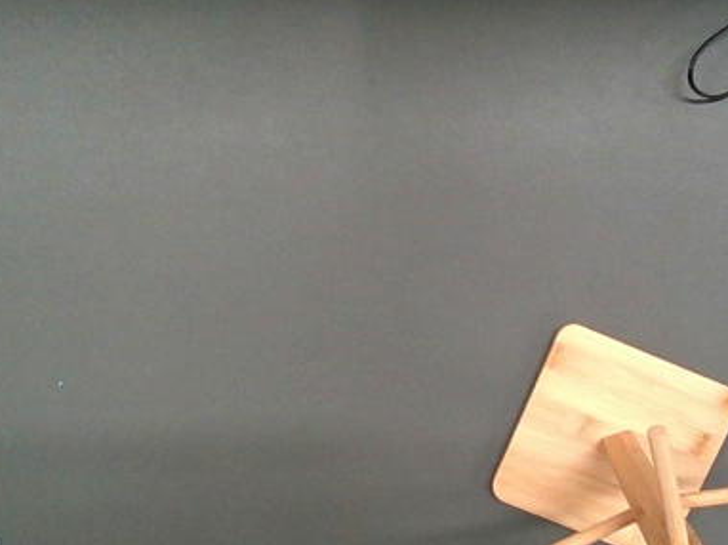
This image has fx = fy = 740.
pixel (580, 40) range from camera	0.57m
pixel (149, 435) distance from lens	0.65m
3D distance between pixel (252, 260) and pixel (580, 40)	0.31m
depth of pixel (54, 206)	0.64m
